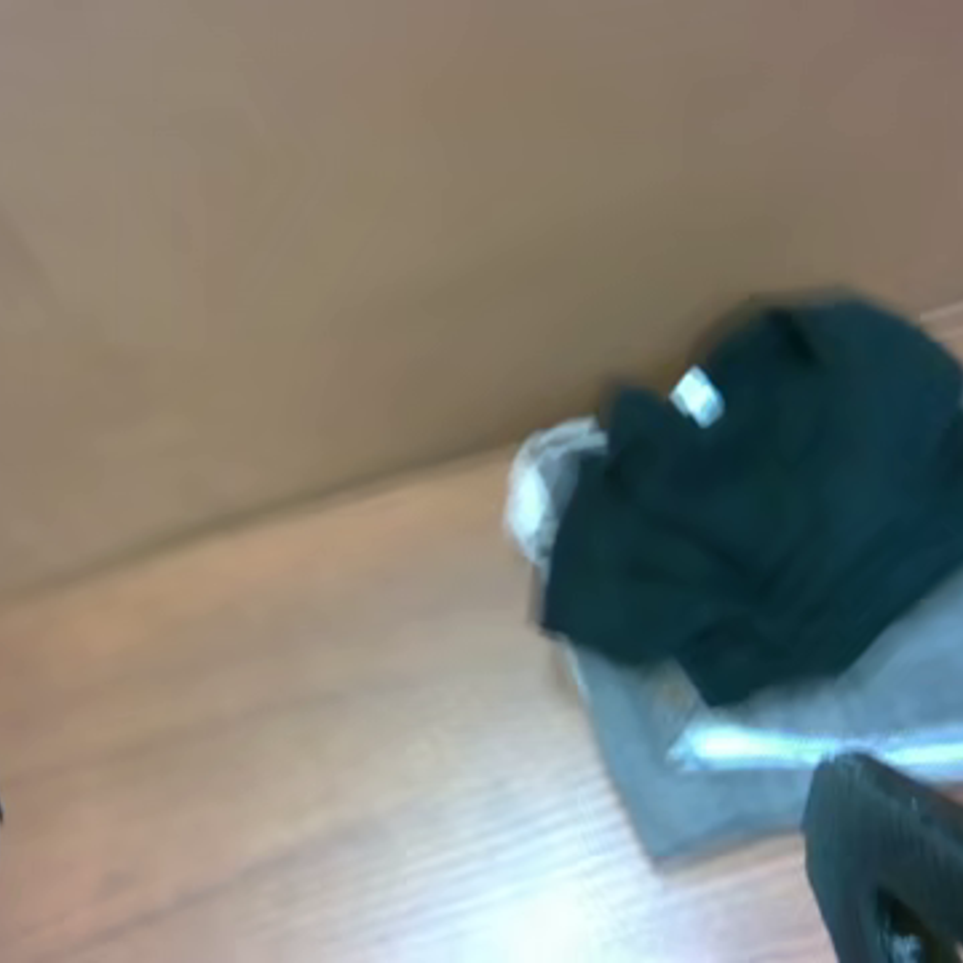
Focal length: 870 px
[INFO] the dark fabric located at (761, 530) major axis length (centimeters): 27
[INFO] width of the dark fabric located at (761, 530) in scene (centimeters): 16
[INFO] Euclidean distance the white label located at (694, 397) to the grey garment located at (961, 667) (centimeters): 20
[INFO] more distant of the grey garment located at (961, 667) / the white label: white label
